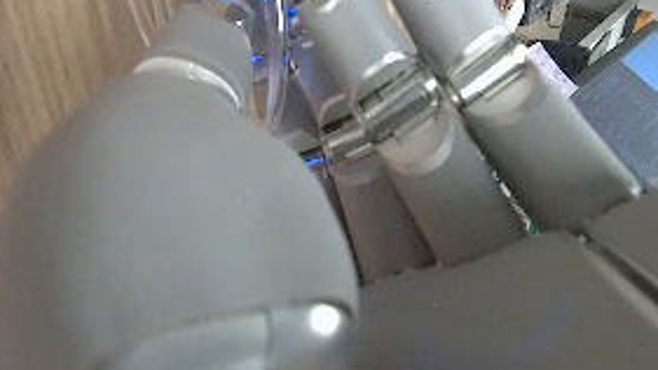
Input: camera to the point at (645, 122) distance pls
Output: 754 millimetres
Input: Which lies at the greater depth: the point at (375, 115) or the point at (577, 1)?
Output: the point at (577, 1)
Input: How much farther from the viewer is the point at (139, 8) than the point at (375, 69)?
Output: 87 millimetres
